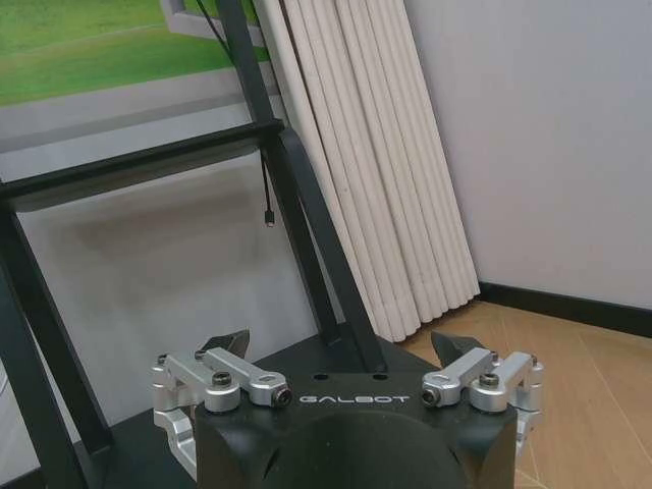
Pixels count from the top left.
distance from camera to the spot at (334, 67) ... 894 millimeters.
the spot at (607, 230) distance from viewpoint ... 777 millimeters.
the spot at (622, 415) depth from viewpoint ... 603 millimeters.
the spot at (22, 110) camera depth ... 778 millimeters.
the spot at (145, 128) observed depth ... 871 millimeters.
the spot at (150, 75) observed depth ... 869 millimeters.
